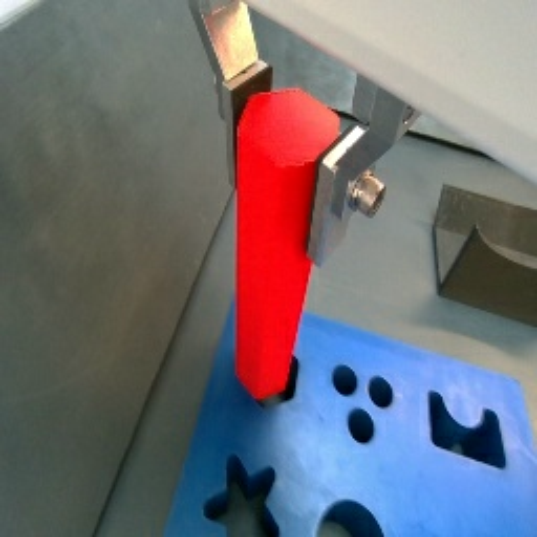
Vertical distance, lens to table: 10 inches.
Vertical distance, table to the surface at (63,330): 3 inches.
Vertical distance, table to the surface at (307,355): 2 inches.
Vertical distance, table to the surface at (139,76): 4 inches.
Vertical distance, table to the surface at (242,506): 0 inches.
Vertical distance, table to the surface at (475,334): 0 inches.
